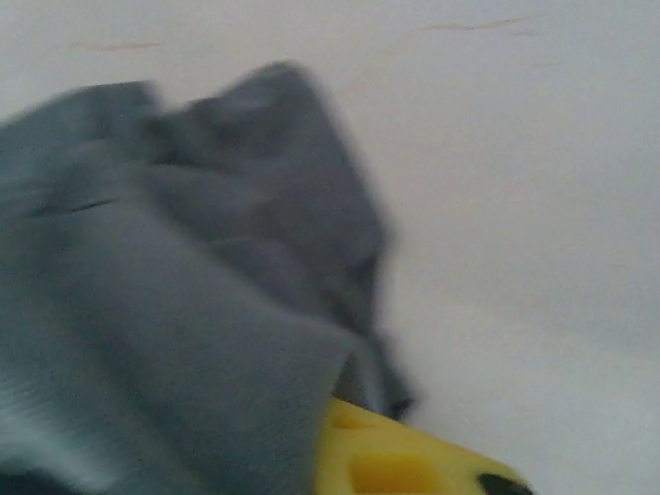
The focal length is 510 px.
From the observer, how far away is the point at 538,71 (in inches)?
11.22

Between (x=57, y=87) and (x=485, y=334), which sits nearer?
(x=485, y=334)

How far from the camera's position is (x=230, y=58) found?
1.034ft

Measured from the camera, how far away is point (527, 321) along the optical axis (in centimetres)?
24.6

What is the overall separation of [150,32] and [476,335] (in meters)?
0.280

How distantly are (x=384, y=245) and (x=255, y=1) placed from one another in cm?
18.9

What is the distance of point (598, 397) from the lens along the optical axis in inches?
9.16

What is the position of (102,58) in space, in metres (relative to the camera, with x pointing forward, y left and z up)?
(0.330, 0.154, 0.128)

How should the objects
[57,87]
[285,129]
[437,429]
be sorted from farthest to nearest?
1. [57,87]
2. [285,129]
3. [437,429]

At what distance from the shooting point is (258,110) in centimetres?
28.6

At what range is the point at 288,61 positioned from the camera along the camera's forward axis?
30.8cm

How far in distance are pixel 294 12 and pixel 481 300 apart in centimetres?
21.2

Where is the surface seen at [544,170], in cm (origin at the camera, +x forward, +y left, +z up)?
(26.7, -11.0, 4.0)

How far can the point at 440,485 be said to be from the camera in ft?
0.212

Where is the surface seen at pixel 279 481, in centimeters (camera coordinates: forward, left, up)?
(6.3, 0.6, -2.9)

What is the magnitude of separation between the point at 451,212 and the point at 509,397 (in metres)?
0.094

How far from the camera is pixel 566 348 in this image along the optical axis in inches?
9.46

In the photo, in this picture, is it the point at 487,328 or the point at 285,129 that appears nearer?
the point at 487,328

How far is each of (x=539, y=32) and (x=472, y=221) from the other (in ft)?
0.398

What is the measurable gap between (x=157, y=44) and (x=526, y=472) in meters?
0.323

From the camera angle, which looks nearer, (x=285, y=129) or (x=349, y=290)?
(x=349, y=290)

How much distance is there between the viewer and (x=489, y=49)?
0.293 metres

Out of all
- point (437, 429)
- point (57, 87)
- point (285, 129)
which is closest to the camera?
point (437, 429)
